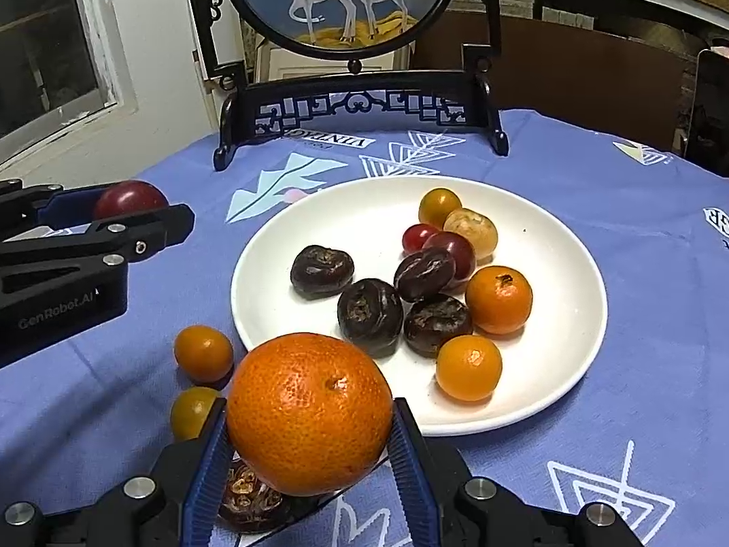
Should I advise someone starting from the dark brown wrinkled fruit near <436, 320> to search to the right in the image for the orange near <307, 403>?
no
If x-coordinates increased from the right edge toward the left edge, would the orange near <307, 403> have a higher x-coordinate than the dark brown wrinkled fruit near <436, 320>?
yes
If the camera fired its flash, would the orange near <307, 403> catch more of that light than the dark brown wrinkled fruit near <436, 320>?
yes
